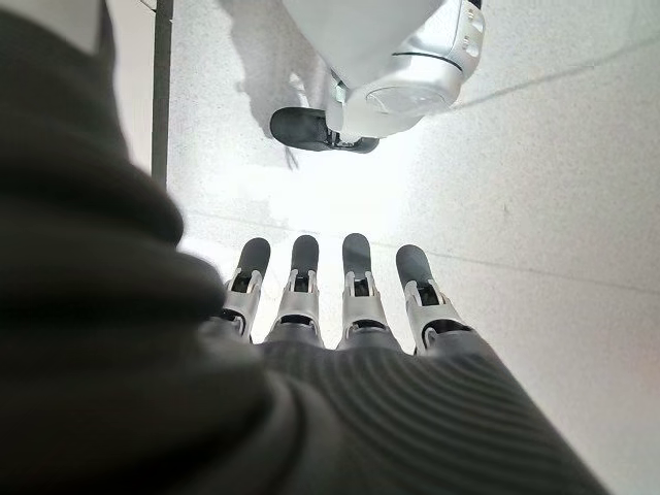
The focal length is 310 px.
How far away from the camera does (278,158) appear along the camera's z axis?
521 millimetres

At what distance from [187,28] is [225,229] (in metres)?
0.316

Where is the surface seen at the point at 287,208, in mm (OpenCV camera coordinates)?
(-29, -74, 546)

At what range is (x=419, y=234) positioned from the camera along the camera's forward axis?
0.543 meters

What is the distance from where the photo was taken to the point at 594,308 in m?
0.564

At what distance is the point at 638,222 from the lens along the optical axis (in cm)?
51.3

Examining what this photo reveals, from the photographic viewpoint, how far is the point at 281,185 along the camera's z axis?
1.752 feet

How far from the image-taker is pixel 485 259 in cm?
54.9

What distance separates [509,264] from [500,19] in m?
0.387

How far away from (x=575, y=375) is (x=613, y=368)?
0.240 ft

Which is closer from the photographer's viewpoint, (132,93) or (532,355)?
(132,93)

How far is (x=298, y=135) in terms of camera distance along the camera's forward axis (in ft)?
1.555

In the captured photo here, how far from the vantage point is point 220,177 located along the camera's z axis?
534mm

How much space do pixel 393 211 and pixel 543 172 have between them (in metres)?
0.247

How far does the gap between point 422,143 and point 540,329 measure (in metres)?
0.421

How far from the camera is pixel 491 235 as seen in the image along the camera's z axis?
536 mm

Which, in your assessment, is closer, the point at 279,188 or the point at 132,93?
the point at 132,93

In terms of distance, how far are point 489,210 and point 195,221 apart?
20.24 inches

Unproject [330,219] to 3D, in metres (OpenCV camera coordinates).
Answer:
(0.048, -0.056, 0.547)

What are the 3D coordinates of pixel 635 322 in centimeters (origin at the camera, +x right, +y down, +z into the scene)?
(62.8, 13.6, 56.6)

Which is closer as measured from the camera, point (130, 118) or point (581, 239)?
point (130, 118)
